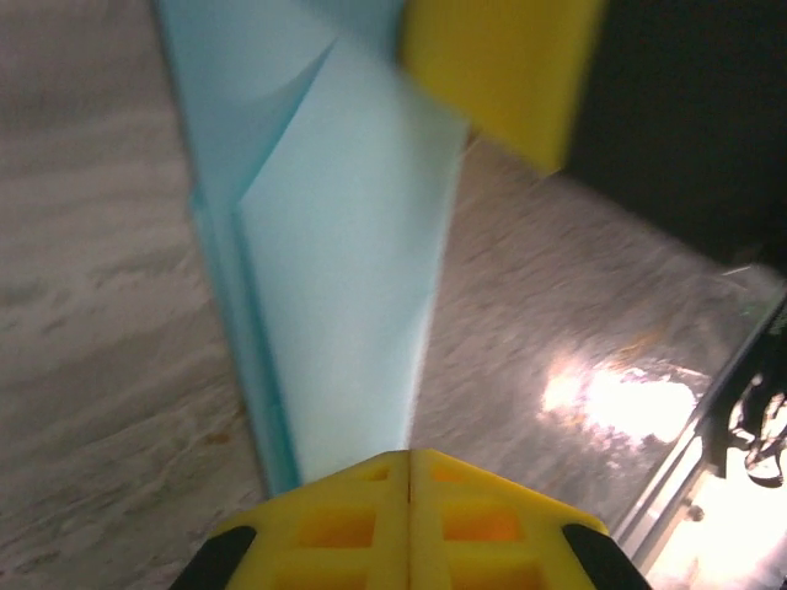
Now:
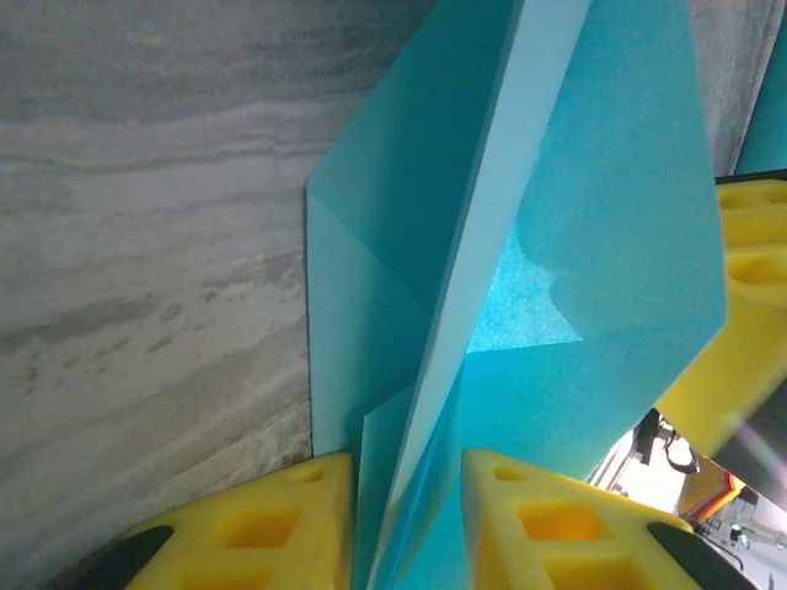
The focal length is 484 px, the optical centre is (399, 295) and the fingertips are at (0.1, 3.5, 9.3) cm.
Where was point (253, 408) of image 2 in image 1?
[164, 388]
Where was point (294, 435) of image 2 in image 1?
[215, 416]
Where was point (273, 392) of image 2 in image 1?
[184, 374]
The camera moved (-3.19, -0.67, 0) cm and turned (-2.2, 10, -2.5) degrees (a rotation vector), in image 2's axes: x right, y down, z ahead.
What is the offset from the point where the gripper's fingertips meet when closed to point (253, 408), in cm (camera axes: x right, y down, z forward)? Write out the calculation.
Match in image 1: (164, 388)
Lens distortion: small
With the camera's turn undone = (164, 388) rotated by (2.2, -10, 2.5) degrees = (47, 365)
Shift in x = 47 - 253 = -206 px
Pixels from centre = 47 - 399 = -352 px
Depth = (focal length · move right - pixels from centre · move ahead) / shift = (484 · (-3.19) - (-352) · 0) / (-206) = (-1543.96 - 0) / (-206) = -1543.96 / (-206) = 7.5 cm
Right of the camera = (x - centre x) · depth / focal length = (253 - 399) · 7.5 / 484 = -2.3 cm
Down from the camera = (y - centre y) · depth / focal length = (408 - 295) · 7.5 / 484 = 1.8 cm
Offset = (right, down, depth) - fingertips = (-2.3, 1.8, 7.5) - (0.1, 3.5, 9.3) = (-2.4, -1.7, -1.8) cm
Would the fingertips close on that exact spot? no
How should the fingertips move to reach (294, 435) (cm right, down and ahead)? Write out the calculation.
Match in image 1: (215, 416)
Lens distortion: small
With the camera's turn undone = (215, 416) rotated by (2.2, -10, 2.5) degrees = (107, 396)
Shift in x = 107 - 294 = -187 px
Pixels from centre = 107 - 399 = -292 px
Depth = (focal length · move right - pixels from centre · move ahead) / shift = (484 · (-3.19) - (-292) · 0) / (-187) = (-1543.96 - 0) / (-187) = -1543.96 / (-187) = 8.3 cm
Right of the camera = (x - centre x) · depth / focal length = (294 - 399) · 8.3 / 484 = -1.8 cm
Down from the camera = (y - centre y) · depth / focal length = (435 - 295) · 8.3 / 484 = 2.4 cm
Offset = (right, down, depth) - fingertips = (-1.8, 2.4, 8.3) - (0.1, 3.5, 9.3) = (-1.9, -1.1, -1.0) cm
Would the fingertips close on that exact spot? maybe
